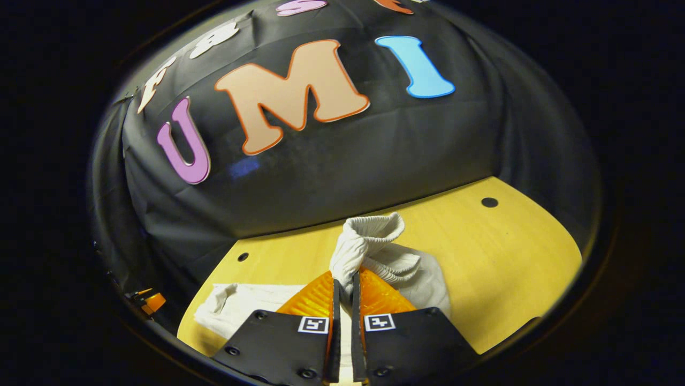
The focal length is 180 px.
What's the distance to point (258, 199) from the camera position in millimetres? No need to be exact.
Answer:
Roughly 518 mm from the viewpoint.
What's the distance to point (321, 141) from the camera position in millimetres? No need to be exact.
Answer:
Roughly 415 mm from the viewpoint.
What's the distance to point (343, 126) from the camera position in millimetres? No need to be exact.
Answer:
Roughly 394 mm from the viewpoint.
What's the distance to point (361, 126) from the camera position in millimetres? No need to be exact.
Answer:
Roughly 396 mm from the viewpoint.
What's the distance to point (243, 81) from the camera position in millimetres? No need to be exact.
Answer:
Roughly 275 mm from the viewpoint.
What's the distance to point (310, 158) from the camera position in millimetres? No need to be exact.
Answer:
Roughly 444 mm from the viewpoint.
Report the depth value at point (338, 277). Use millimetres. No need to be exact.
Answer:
Estimated at 112 mm.
